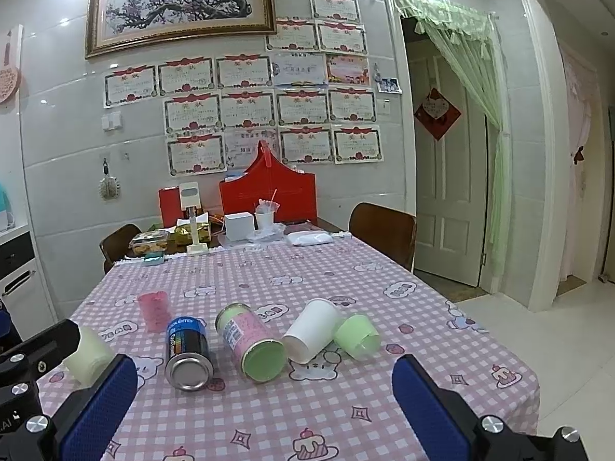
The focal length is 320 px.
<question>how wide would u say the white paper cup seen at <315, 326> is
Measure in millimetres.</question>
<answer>60 millimetres</answer>
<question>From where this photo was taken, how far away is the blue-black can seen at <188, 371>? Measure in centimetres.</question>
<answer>39.3 centimetres</answer>
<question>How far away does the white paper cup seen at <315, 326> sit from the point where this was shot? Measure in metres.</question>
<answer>0.451 metres</answer>
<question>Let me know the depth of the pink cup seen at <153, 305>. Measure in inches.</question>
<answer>21.8 inches</answer>
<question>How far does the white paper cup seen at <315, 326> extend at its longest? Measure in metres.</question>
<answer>0.104 metres</answer>
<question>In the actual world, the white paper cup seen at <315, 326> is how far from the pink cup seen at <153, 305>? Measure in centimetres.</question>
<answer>29.2 centimetres</answer>
